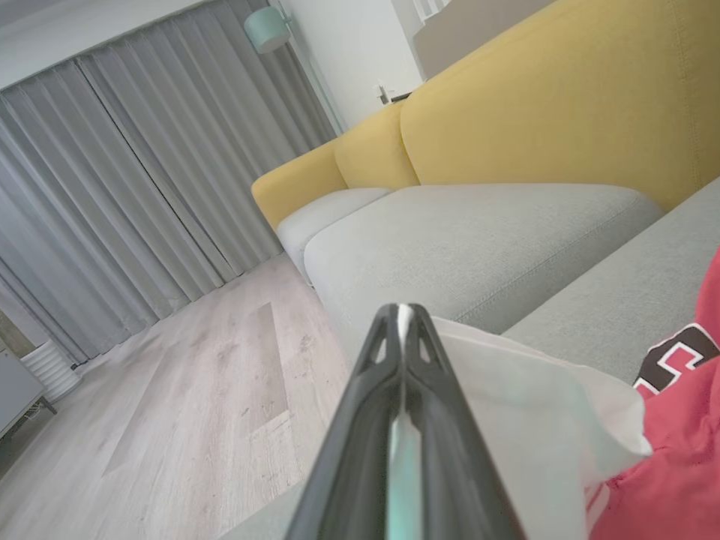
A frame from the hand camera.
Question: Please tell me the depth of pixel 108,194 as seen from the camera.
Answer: About 3.14 m from the camera.

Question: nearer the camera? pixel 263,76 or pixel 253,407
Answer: It looks like pixel 253,407 is nearer.

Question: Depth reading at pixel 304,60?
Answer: Looks like 3.17 m.

